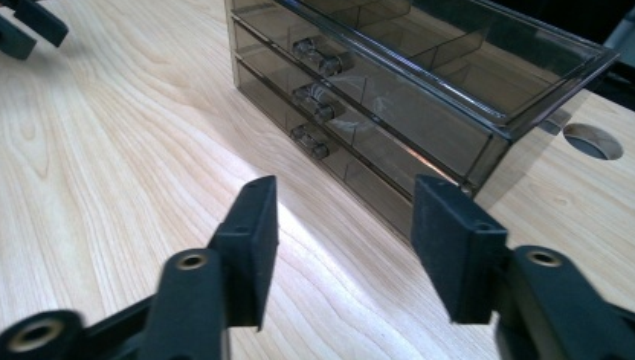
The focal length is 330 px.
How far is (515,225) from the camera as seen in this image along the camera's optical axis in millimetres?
232

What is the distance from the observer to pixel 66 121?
27.4 cm

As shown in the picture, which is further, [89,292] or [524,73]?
[524,73]

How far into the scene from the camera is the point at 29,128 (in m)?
0.265

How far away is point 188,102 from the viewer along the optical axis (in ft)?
0.984

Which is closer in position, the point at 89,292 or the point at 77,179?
the point at 89,292

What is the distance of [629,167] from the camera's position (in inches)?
10.96

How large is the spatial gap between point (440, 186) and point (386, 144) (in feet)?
0.338

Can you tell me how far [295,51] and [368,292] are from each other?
15.1 cm

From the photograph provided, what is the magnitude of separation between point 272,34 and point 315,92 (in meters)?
0.055

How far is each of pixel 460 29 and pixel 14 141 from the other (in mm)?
354

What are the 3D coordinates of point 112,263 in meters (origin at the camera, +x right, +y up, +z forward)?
(-0.122, -0.049, 0.196)

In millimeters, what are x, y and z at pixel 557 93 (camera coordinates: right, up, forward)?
(116, 41, 158)

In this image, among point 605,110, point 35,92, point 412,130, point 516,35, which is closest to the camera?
point 412,130

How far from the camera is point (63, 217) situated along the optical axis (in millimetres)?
214

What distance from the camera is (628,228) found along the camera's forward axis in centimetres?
23.6

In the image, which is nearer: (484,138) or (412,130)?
(484,138)

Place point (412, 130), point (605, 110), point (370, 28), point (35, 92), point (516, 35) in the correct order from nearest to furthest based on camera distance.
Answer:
point (412, 130)
point (516, 35)
point (370, 28)
point (35, 92)
point (605, 110)

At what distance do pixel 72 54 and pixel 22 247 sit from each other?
234mm

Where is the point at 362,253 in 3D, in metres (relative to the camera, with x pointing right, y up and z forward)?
(0.029, -0.047, 0.212)

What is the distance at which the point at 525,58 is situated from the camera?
0.223 m

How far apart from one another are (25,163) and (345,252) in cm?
24.1

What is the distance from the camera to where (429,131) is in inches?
6.48
